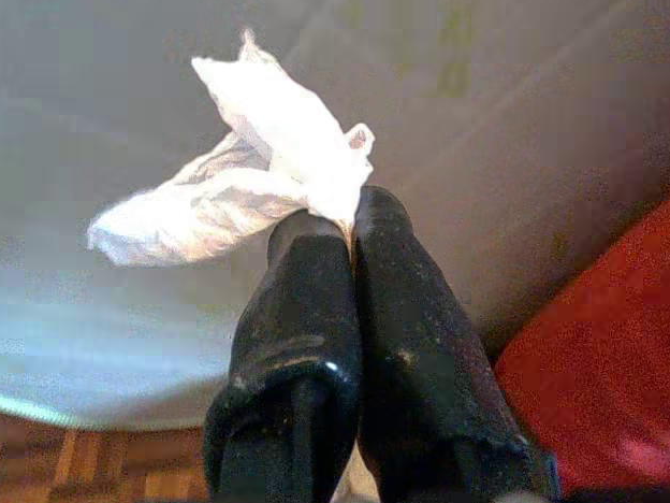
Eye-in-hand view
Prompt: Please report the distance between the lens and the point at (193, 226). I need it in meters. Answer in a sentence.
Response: Its depth is about 0.087 metres.

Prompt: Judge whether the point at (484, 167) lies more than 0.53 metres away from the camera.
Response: no

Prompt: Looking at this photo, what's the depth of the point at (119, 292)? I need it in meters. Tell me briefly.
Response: 0.352 metres.

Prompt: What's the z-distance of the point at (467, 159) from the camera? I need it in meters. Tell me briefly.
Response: Somewhere near 0.247 metres.

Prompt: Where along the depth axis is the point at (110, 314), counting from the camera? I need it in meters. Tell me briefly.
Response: Looks like 0.389 metres.

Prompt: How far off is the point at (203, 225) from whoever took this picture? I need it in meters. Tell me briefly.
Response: About 0.087 metres.

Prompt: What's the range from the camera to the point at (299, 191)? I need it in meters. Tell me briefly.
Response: 0.082 metres from the camera.

